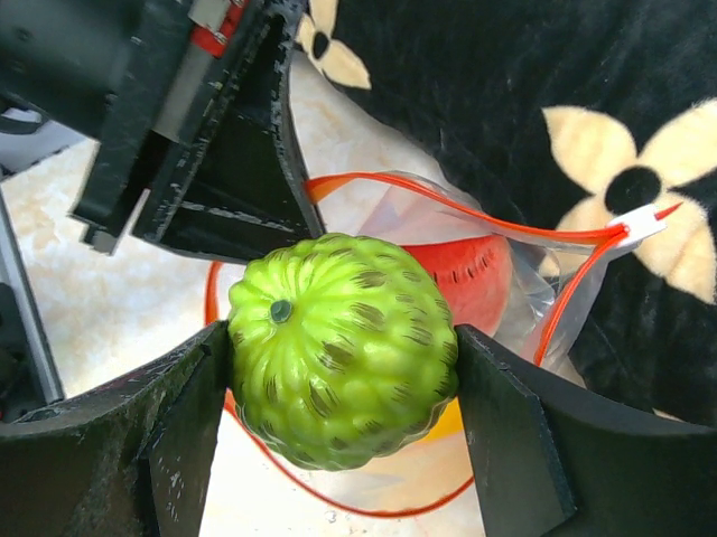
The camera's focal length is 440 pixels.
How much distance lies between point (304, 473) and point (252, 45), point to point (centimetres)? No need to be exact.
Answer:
34 cm
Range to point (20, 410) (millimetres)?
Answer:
394 mm
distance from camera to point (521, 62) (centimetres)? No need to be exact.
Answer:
31 cm
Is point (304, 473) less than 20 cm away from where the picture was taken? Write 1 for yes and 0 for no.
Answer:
0
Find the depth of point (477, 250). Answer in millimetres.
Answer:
305 mm
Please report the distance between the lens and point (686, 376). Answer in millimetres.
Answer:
271 mm
